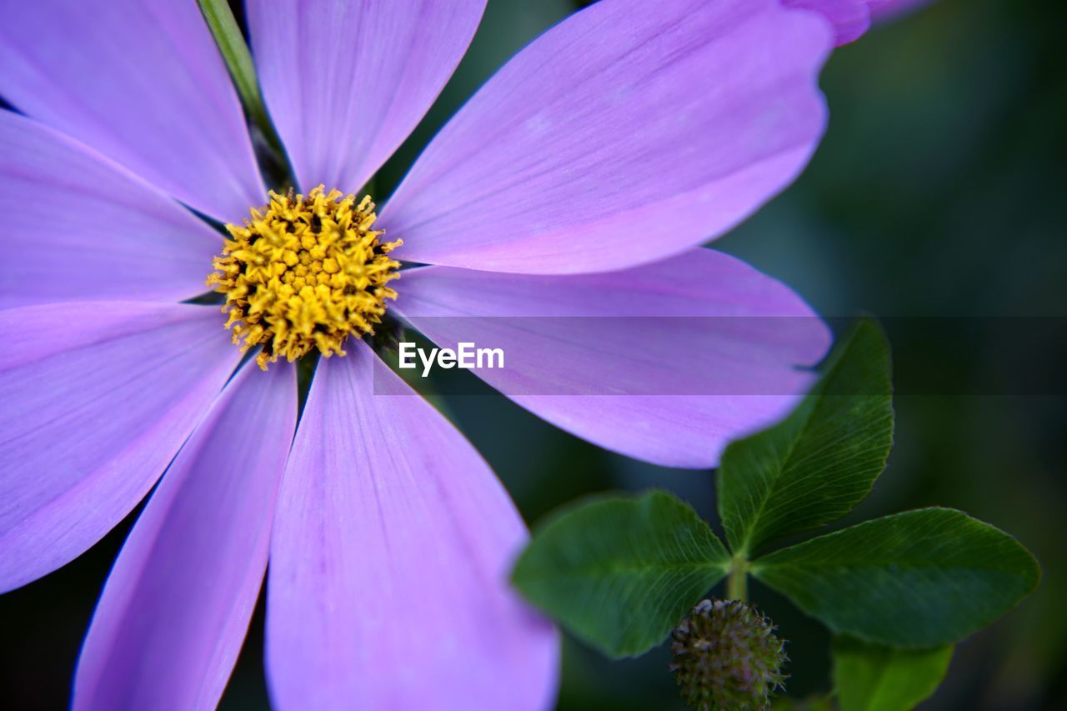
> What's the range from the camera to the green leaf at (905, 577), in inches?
Roughly 3.9 in.
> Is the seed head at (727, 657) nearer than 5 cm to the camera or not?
no
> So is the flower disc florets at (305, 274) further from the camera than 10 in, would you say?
no
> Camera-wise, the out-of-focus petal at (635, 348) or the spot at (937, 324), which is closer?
The out-of-focus petal at (635, 348) is nearer.
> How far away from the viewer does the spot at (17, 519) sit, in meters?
0.107 m from the camera.
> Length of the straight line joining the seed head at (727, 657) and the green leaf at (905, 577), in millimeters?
It comes to 13 mm.
